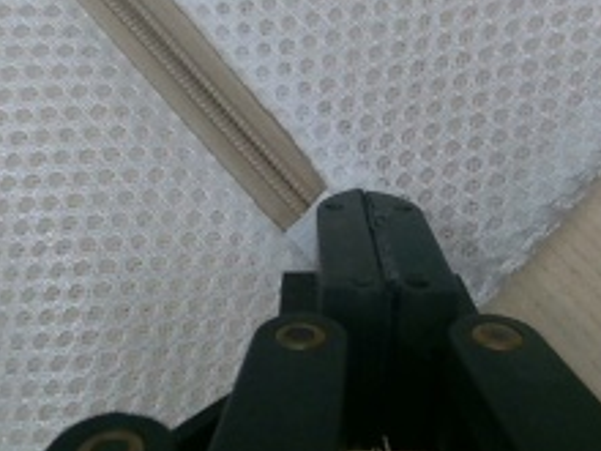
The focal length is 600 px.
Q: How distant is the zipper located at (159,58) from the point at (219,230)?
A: roughly 3.7 cm
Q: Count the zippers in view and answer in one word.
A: One
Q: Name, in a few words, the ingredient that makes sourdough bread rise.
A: A sourdough starter (wild yeast)
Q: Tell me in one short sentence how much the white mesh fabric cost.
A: I can't tell the price of the mesh fabric from a photo.
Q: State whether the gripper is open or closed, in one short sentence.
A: The gripper is closed.
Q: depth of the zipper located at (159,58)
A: roughly 12.0 cm
